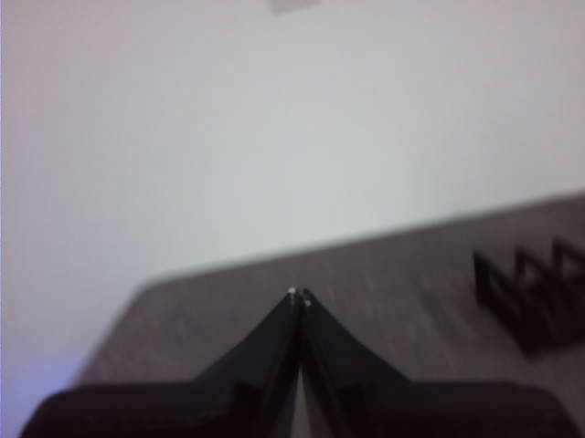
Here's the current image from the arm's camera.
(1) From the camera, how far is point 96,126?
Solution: 77.7 centimeters
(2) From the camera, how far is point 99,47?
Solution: 74.0 centimeters
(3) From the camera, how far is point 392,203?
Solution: 84.2 centimeters
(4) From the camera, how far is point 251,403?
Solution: 6.6 centimeters
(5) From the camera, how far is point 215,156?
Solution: 79.9 centimeters
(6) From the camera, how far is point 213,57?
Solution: 75.0 centimeters
